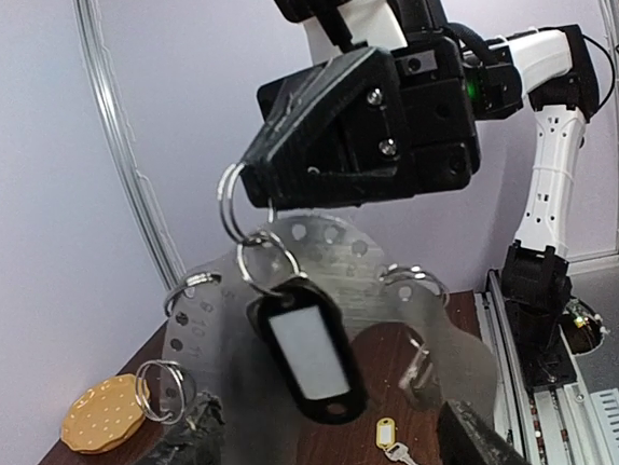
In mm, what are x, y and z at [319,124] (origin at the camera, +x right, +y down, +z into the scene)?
(3, -35, 114)

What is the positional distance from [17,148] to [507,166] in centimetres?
88.9

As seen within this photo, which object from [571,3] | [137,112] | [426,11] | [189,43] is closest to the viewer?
[426,11]

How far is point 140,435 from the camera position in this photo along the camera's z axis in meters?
0.48

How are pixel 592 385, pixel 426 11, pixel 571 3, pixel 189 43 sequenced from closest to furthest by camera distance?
pixel 426 11, pixel 592 385, pixel 571 3, pixel 189 43

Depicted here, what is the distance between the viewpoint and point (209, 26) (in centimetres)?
60.4

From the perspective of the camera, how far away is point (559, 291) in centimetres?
35.2

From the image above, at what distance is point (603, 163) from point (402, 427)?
55.7cm

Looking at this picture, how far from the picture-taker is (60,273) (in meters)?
0.59

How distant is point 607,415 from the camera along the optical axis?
0.28 meters

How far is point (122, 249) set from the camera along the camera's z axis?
754mm

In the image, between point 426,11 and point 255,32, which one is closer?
point 426,11

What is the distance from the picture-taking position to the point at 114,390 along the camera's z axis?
0.58 m

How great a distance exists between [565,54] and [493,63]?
0.20 m

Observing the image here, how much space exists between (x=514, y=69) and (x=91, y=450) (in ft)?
2.34

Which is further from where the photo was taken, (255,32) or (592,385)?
(255,32)

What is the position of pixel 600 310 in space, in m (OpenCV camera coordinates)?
(0.450, 0.121, 0.428)

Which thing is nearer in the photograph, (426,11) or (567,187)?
(426,11)

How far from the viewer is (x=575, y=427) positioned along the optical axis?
28.7 centimetres

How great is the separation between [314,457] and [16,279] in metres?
0.57

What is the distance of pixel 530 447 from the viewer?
0.29 metres

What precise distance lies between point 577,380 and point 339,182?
0.44 metres

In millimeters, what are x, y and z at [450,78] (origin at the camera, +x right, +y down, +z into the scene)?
(61, -68, 141)
